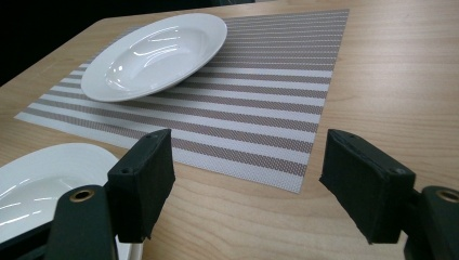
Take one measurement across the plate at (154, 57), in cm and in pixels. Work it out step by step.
Actual size ≈ 20.5 cm
Edge pixels: (81, 87), (227, 28)
Size in the image = √((227 - 81)² + (87 - 28)²) = 157 px
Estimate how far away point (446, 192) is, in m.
0.062
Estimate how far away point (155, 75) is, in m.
0.341
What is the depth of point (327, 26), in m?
0.320
